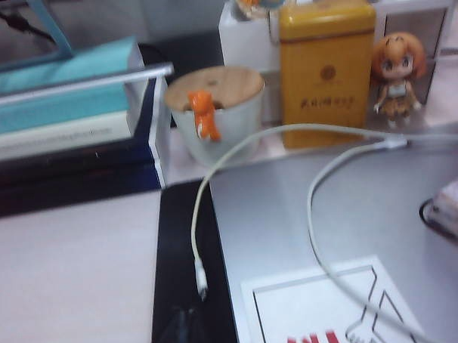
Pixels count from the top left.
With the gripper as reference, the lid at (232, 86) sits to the right.
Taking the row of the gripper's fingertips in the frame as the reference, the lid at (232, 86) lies above it.
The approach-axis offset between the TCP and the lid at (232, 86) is 11.5 in.
